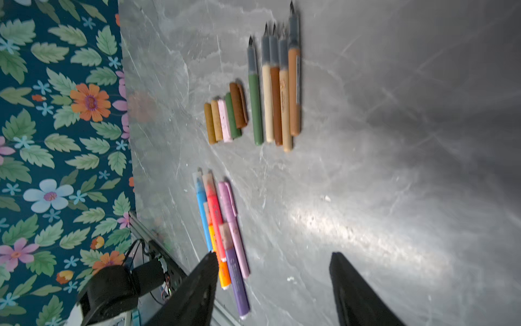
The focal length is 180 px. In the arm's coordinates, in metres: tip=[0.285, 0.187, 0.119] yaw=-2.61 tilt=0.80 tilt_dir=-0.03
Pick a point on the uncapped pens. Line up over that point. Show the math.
Uncapped pens: pixel (274, 93)
Spot straight below the gripper: (342, 206)
Gap right in the image ≈ -0.071 m
Gap up in the image ≈ 0.108 m
Image right, in the arm's axes = (cos(yaw), sin(yaw)) = (cos(-2.61), sin(-2.61)) = (-0.862, -0.507)
Image up, in the arm's axes = (-sin(yaw), cos(yaw)) = (0.507, -0.862)
Move = gap right × image right + gap up × image up = -0.071 × (-0.862, -0.507) + 0.108 × (0.507, -0.862) = (0.116, -0.057) m
New position = tip + move = (0.285, 0.187) + (0.116, -0.057) = (0.401, 0.130) m
Distance to move = √(0.116² + (-0.057)²) = 0.129 m
Lined up already (within 0.02 m)? 0.129 ≥ 0.02, so no
